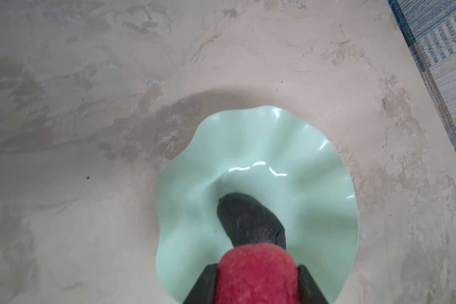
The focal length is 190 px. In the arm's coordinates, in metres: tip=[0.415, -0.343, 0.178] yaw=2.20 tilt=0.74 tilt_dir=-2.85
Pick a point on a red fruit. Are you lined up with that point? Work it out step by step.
Red fruit: pixel (255, 295)
Where the gripper would land if it went straight down: (254, 278)
Error right in the picture ~ -0.005 m
Error up in the picture ~ -0.001 m
Picture right, in the arm's axes = (cos(yaw), sin(yaw)) = (cos(2.20), sin(2.20)) = (-0.589, 0.808)
Picture up, in the arm's axes = (-sin(yaw), cos(yaw)) = (-0.808, -0.589)
Move = error right * picture right + error up * picture up = -0.005 * (-0.589, 0.808) + (-0.001) * (-0.808, -0.589) = (0.004, -0.003) m
New position = tip + move = (0.415, -0.343) + (0.004, -0.003) = (0.419, -0.346) m
Length of the move = sqrt(0.004**2 + (-0.003)**2) = 0.005 m
Lined up (within 0.02 m)? 0.005 < 0.02, so yes
